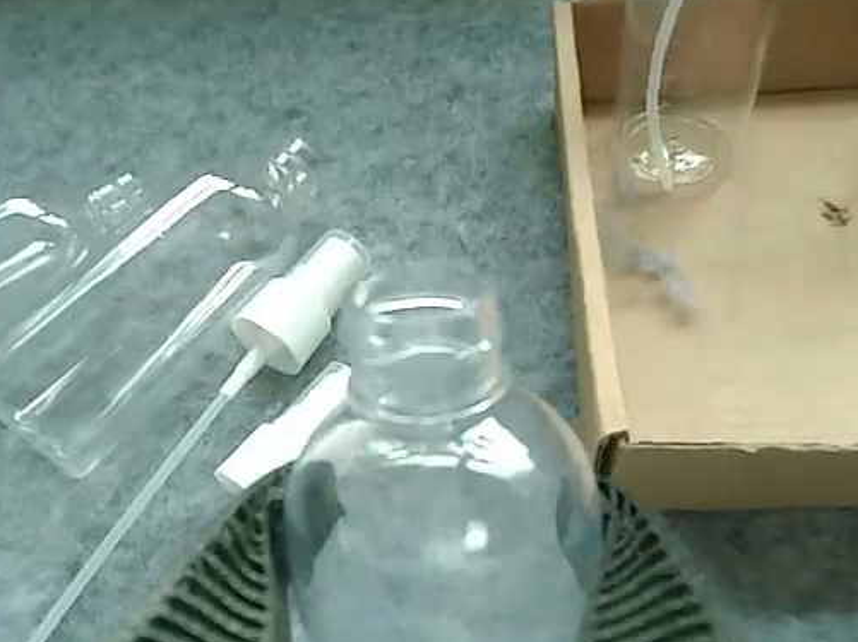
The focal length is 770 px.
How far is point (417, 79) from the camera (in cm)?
28.7
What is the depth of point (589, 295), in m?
0.177
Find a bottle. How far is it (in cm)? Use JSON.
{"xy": [444, 519], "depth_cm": 10.0}
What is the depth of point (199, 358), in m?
0.226
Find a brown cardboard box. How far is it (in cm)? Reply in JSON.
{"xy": [829, 379], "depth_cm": 20.5}
